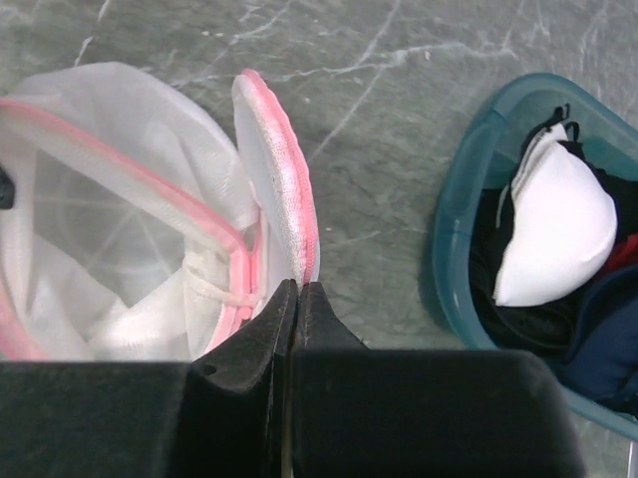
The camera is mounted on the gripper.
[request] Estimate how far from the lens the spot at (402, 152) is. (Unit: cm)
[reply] Approx. 38.5 cm.
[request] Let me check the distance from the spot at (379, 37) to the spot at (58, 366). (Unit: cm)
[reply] Approx. 41.5 cm.
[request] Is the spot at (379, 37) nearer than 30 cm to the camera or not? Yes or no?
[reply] No.
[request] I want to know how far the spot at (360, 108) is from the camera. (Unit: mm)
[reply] Approx. 375 mm.
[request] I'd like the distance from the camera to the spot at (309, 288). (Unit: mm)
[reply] Approx. 133 mm.
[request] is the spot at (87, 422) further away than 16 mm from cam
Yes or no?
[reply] Yes.
